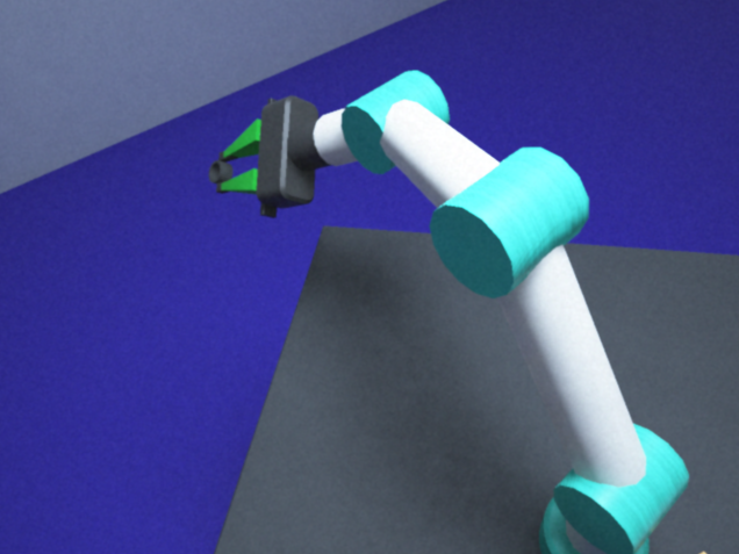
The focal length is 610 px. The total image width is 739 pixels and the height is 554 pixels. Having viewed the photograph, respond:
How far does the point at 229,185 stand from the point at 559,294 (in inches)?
15.42

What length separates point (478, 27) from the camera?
2687 millimetres

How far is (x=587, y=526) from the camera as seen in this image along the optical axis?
0.391 meters

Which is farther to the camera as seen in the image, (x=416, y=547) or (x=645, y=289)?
(x=645, y=289)

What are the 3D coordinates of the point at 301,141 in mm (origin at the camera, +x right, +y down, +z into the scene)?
(-58, -116, 523)

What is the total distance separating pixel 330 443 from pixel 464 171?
31.1 centimetres

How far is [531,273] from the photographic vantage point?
12.49 inches

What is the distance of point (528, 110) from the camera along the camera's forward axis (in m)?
2.246

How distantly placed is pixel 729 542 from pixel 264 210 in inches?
18.52

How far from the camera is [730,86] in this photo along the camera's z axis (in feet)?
7.361

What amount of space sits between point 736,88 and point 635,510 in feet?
7.732

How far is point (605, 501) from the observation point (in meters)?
0.363

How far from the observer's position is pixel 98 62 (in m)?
2.115

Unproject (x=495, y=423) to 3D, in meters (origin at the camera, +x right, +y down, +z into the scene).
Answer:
(0.114, 0.132, 0.556)

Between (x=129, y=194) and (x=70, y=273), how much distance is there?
0.369m

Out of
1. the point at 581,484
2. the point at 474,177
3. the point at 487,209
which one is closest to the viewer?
the point at 487,209

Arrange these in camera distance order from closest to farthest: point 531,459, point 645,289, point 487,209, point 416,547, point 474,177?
1. point 487,209
2. point 474,177
3. point 416,547
4. point 531,459
5. point 645,289

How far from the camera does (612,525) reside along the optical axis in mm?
365

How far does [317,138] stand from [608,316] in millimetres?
344

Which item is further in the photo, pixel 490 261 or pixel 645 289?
pixel 645 289

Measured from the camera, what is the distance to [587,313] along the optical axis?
340 millimetres

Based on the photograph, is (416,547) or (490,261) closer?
(490,261)

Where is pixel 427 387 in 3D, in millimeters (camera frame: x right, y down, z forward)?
(55, 105, 586)
